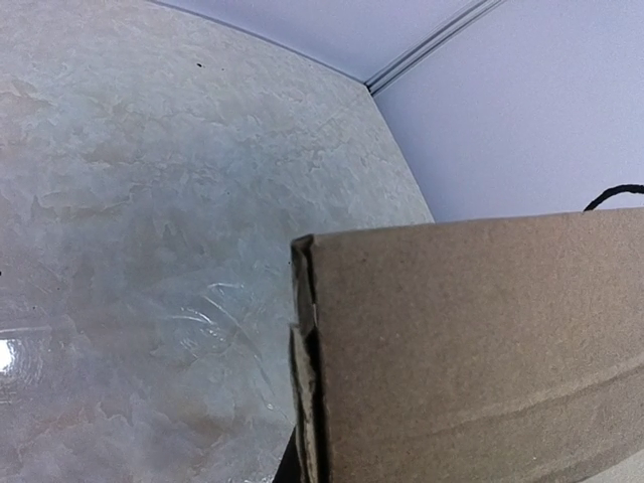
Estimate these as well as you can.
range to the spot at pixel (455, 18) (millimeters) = 650
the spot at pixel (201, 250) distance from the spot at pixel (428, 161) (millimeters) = 608
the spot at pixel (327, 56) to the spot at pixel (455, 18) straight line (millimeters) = 311
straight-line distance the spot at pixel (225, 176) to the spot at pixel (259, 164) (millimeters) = 54
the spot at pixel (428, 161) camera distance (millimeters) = 757
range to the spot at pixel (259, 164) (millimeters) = 382
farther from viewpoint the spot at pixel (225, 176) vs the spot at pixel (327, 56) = spot at pixel (327, 56)
